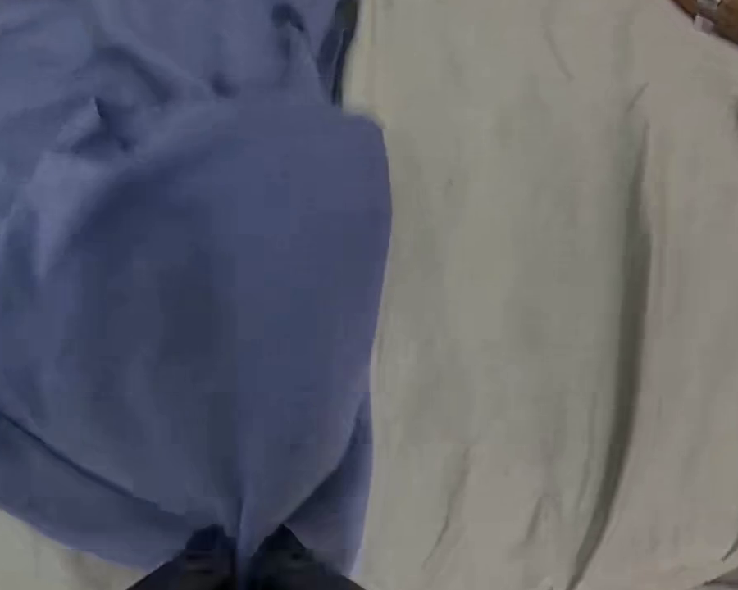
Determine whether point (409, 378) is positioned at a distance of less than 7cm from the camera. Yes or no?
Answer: No
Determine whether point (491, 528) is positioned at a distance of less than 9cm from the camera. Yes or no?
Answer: No
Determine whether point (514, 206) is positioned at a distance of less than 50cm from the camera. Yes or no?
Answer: Yes
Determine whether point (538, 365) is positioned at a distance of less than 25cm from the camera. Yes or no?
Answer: Yes
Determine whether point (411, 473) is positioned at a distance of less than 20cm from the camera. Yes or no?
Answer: Yes
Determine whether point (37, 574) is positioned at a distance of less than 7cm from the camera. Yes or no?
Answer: No
